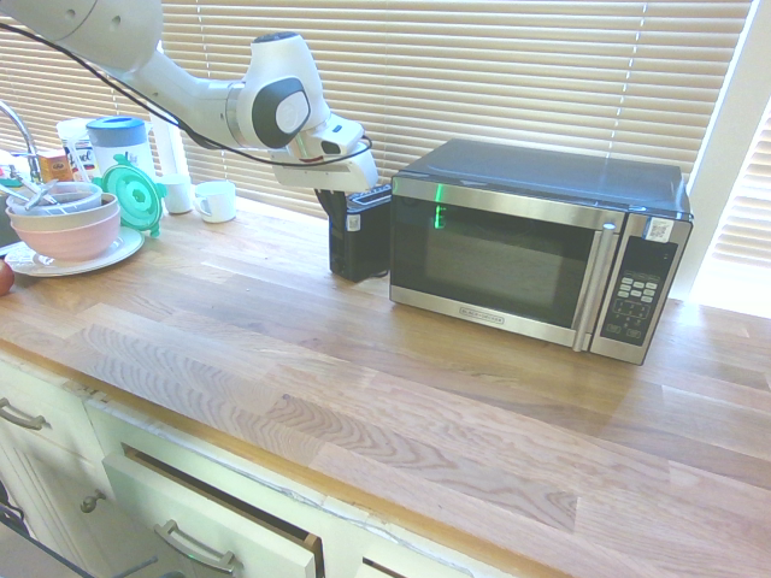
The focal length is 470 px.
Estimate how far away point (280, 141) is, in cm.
65.3
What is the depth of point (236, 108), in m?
0.63
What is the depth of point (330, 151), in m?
0.74
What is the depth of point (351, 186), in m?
0.80
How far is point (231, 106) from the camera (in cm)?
63.2
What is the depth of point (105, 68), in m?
0.48
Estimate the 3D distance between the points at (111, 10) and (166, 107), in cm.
21.2
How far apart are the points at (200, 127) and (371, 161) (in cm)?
26.0
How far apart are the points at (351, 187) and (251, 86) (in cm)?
23.2
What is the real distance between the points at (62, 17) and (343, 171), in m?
0.43
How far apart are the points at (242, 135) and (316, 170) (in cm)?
17.8
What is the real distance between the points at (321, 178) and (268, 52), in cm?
22.3
